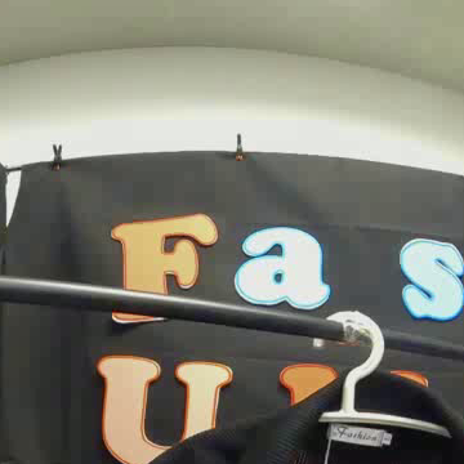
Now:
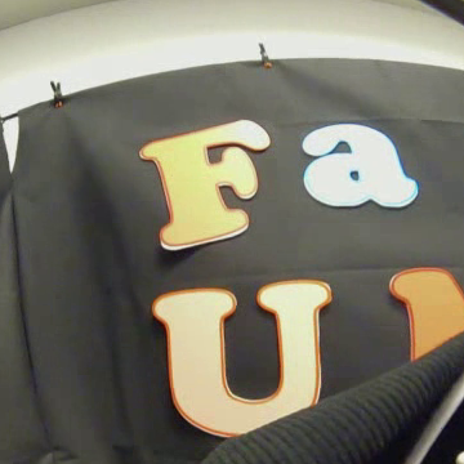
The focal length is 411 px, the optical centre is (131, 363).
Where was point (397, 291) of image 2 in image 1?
[285, 381]
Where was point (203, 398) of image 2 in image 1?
[124, 439]
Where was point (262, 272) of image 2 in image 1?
[184, 351]
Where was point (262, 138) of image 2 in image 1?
[211, 234]
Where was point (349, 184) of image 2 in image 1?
[271, 285]
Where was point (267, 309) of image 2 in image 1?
[181, 381]
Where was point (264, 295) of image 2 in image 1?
[181, 370]
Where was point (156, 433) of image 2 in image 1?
[88, 458]
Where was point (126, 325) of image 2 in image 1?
[78, 372]
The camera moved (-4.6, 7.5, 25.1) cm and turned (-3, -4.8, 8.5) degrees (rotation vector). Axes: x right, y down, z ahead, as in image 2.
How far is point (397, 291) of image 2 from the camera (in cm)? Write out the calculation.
In image 1: (285, 381)
Lens distortion: too large to triangulate
Estimated depth ~ 59.0 cm
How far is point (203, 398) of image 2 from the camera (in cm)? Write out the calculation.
In image 1: (124, 439)
Lens distortion: too large to triangulate
Estimated depth ~ 71.4 cm
